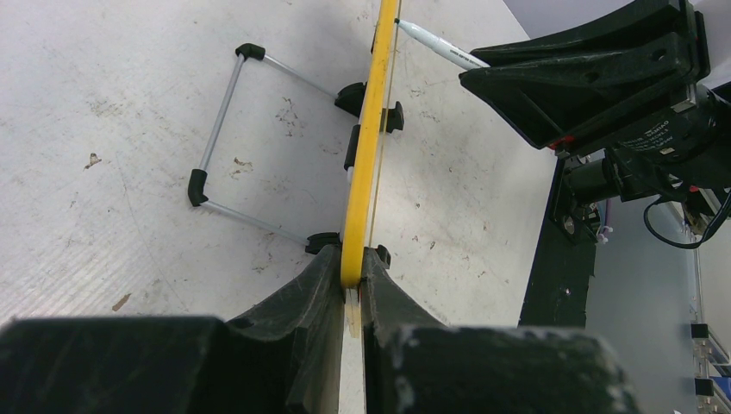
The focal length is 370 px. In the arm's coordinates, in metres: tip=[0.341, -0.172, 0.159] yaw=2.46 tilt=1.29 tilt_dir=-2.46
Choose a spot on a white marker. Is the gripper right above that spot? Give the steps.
White marker: at (445, 49)
Where the gripper would land: (235, 293)
Gap right in the picture ≈ 0.080 m
Gap up in the picture ≈ 0.157 m
Picture right, in the arm's axes = (cos(yaw), sin(yaw)) = (cos(2.46), sin(2.46)) = (-0.777, 0.630)
Picture up, in the arm's axes = (-sin(yaw), cos(yaw)) = (-0.630, -0.777)
Move = gap right * picture right + gap up * picture up = 0.080 * (-0.777, 0.630) + 0.157 * (-0.630, -0.777) = (-0.161, -0.072) m
Target = tip + move = (0.341, -0.172) + (-0.161, -0.072) = (0.180, -0.244) m
Distance to move = sqrt((-0.161)^2 + (-0.072)^2) = 0.176 m
Lined up (within 0.02 m)? 0.176 >= 0.02, so no
